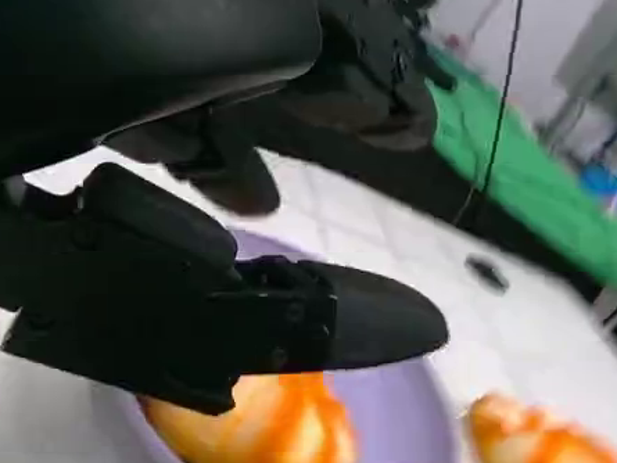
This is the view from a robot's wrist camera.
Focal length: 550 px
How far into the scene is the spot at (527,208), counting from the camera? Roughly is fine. 25 in
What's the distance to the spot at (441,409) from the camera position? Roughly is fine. 12 in
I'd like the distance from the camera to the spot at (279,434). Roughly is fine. 9 in
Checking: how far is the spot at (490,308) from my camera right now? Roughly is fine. 21 in
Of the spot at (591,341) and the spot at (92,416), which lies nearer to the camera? The spot at (92,416)
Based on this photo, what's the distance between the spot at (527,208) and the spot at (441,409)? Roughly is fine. 15 in
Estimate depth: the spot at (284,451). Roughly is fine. 9 in
